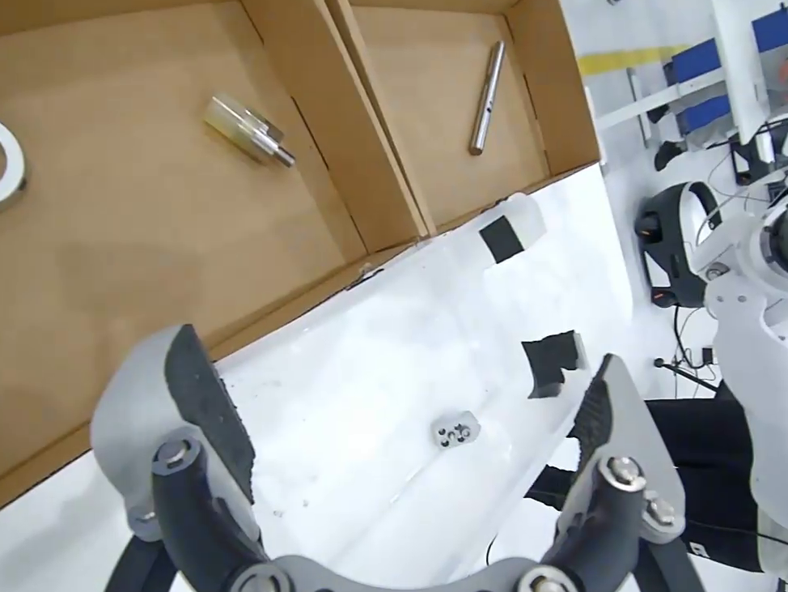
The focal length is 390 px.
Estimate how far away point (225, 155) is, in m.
0.25
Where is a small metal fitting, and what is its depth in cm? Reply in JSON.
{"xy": [249, 129], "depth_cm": 24.6}
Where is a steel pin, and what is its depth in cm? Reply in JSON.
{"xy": [486, 96], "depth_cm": 40.6}
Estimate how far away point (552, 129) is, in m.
0.47
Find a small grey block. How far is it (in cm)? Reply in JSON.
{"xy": [457, 430], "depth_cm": 35.1}
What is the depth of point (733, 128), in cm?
213.1
